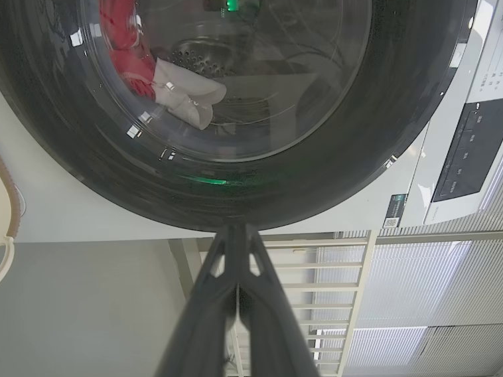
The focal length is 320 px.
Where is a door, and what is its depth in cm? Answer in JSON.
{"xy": [31, 108], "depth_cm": 35.5}
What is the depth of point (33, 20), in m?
0.313
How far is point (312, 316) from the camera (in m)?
2.108
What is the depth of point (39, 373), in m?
0.684
